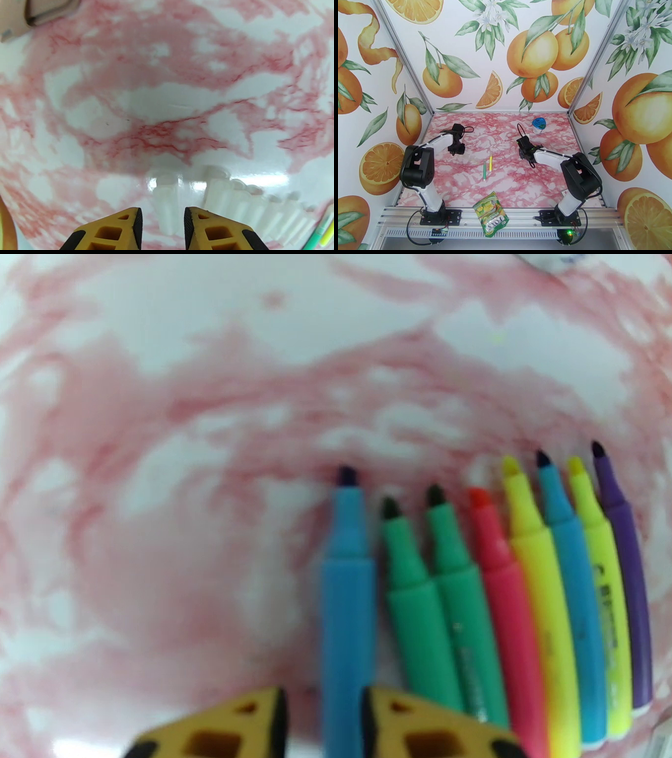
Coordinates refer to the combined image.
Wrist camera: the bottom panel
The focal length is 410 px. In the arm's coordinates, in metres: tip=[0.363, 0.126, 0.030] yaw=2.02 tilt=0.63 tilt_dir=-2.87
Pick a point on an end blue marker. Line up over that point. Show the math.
End blue marker: at (348, 615)
Going straight down, the gripper lands at: (331, 692)
Offset right in the image ≈ 0.004 m
Offset up in the image ≈ 0.022 m
Image right, in the arm's axes = (cos(yaw), sin(yaw)) = (cos(2.02), sin(2.02)) = (-0.434, 0.901)
Image up, in the arm's axes = (-sin(yaw), cos(yaw)) = (-0.901, -0.434)
Move = offset right × image right + offset up × image up = 0.004 × (-0.434, 0.901) + 0.022 × (-0.901, -0.434) = (-0.022, -0.006) m
New position = tip + move = (0.363, 0.126) + (-0.022, -0.006) = (0.341, 0.120) m
Distance to move = √((-0.022)² + (-0.006)²) = 0.023 m
Lined up before the move (within 0.02 m)? 0.023 ≥ 0.02, so no
